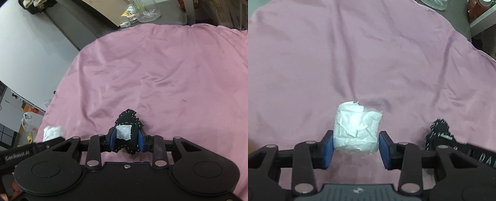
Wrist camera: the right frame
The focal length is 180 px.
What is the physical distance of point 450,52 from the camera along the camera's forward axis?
36.2cm

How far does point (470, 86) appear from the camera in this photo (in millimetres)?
336

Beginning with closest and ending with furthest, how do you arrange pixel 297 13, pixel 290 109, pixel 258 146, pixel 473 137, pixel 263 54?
pixel 258 146, pixel 290 109, pixel 263 54, pixel 473 137, pixel 297 13

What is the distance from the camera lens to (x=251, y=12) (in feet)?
2.834

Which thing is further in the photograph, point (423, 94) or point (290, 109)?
point (423, 94)

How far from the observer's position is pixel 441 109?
28.9 cm

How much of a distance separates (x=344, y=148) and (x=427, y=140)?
0.427ft

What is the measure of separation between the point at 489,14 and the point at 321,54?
52.2 centimetres

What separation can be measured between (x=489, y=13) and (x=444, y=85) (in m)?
0.365

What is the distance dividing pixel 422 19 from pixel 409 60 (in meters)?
0.145

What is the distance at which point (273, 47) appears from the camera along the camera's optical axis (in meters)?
0.262

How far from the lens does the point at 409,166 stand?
79 millimetres

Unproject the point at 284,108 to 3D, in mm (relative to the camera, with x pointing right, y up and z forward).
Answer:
(-117, -11, 225)

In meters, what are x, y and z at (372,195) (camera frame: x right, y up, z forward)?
(0.001, -0.034, 0.059)

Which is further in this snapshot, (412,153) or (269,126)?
(269,126)

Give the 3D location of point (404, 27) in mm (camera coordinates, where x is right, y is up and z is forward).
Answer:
(70, 153, 358)

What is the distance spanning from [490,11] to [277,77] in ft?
1.977

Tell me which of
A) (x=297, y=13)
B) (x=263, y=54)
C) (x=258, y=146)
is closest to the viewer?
(x=258, y=146)

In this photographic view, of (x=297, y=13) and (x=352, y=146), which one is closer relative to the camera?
(x=352, y=146)

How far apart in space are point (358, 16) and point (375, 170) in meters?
0.284

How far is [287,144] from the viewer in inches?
8.03

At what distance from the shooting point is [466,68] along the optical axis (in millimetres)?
358

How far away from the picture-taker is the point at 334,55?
0.916ft
